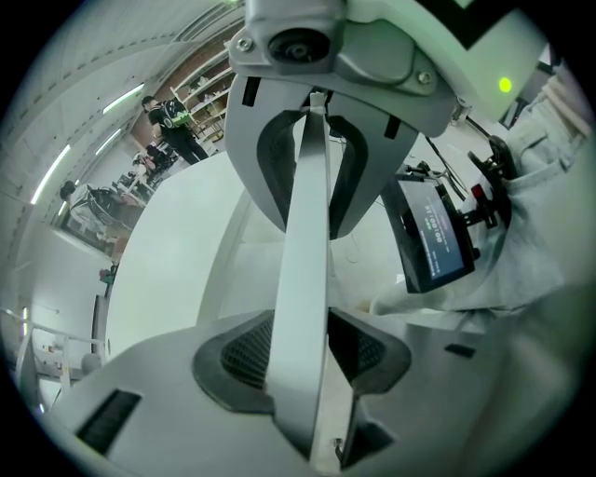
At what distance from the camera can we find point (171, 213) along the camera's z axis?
11.89 inches

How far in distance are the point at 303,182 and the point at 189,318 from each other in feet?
0.783

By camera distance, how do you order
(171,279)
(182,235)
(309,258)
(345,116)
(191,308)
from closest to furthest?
(345,116)
(309,258)
(191,308)
(171,279)
(182,235)

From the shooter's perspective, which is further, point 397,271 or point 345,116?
point 397,271

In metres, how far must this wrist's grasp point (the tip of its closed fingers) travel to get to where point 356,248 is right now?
0.902

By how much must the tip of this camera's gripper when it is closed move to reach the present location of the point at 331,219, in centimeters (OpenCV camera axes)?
(1.4, -6.6, -1.9)

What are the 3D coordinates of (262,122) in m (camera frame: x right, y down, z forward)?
(-0.017, -0.055, 0.053)

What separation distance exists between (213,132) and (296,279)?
479.3 cm

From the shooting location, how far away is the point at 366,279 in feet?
2.703

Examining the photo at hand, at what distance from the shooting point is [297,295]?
0.237 ft

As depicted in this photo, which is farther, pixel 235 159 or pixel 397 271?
pixel 397 271

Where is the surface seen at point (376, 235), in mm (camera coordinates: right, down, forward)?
(551, -25, 920)

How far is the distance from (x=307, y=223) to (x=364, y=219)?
1030 mm

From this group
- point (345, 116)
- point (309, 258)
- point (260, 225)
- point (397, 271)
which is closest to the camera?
point (345, 116)

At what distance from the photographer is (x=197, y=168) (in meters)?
0.377

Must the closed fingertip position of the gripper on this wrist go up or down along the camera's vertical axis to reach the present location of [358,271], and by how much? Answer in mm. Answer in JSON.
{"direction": "down", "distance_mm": 162}

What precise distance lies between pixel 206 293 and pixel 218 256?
5.8 cm

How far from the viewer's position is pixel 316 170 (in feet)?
0.338

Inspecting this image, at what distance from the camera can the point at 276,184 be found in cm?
7.9

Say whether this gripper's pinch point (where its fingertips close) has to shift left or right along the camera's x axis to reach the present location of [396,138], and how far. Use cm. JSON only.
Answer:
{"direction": "right", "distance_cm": 3.9}

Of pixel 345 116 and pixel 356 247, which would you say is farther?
pixel 356 247

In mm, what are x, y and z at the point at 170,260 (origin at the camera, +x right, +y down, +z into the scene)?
(-259, 44, 222)

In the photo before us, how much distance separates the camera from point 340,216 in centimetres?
8.6

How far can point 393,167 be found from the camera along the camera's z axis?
0.191 feet

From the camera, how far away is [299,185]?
101 millimetres

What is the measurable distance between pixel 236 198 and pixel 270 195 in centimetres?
18.9

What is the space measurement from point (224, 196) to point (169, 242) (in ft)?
0.574
